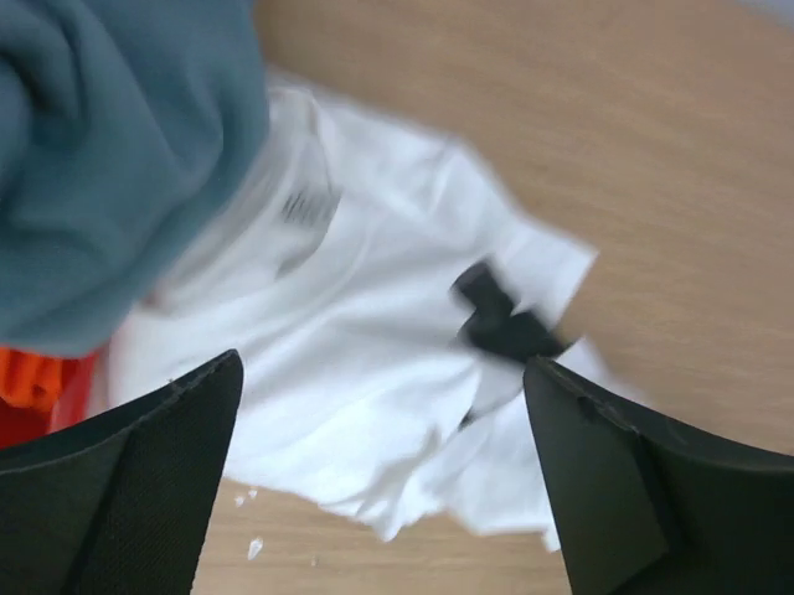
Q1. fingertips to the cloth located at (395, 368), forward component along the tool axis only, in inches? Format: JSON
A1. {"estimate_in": 4.1}

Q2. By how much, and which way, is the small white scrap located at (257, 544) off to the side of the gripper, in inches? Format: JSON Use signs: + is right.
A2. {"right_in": -3.9}

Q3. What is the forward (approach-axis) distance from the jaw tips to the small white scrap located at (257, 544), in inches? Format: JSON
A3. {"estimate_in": 0.3}

